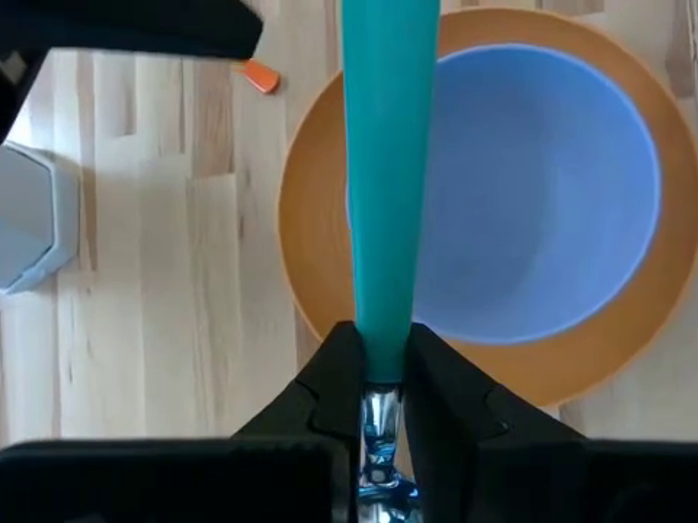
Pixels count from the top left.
Euclidean distance the spot at pixel [140, 214] to the spoon at [387, 175]	35.9 cm
shallower of the spoon at [387, 175] and the spot at pixel [140, 214]	The spoon at [387, 175]
the spot at pixel [330, 469] or the spot at pixel [310, 60] in front	The spot at pixel [330, 469]
nearest to cam (the spot at pixel [343, 307]|the spot at pixel [16, 41])	The spot at pixel [16, 41]
farther target (the spot at pixel [252, 118], the spot at pixel [341, 410])	The spot at pixel [252, 118]
